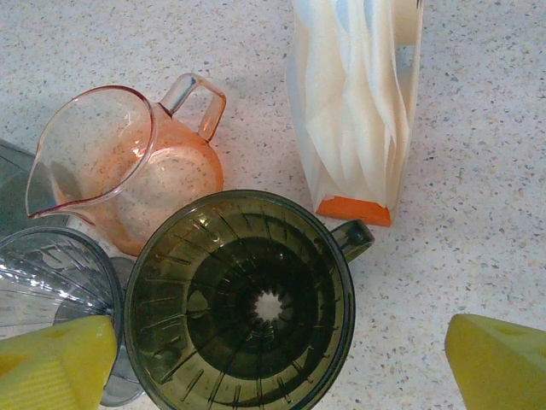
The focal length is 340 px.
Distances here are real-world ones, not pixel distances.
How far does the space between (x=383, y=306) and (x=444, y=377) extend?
2.02 inches

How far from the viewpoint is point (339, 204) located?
0.765 ft

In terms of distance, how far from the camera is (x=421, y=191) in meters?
0.23

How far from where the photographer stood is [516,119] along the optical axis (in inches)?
9.27

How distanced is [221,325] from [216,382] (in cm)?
4.1

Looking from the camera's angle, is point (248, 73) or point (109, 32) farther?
point (109, 32)

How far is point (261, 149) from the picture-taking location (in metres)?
0.26

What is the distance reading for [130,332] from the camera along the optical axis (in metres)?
0.15

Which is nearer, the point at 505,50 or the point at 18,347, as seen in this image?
the point at 18,347

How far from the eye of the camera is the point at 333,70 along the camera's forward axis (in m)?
0.17

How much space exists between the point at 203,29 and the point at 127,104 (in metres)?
0.15

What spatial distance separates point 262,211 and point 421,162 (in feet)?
0.45

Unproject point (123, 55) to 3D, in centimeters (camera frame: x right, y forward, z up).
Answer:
(-14.7, 32.3, 15.0)

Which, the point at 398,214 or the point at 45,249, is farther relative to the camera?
the point at 398,214

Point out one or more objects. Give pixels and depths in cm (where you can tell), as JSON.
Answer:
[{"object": "dark smoked plastic dripper", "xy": [247, 307], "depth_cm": 22.0}, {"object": "orange-tinted jug", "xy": [129, 171]}]

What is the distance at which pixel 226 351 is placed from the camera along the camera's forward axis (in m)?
0.18

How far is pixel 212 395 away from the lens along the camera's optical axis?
148 millimetres

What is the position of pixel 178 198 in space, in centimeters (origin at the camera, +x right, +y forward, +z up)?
(-7.4, 25.7, 0.8)
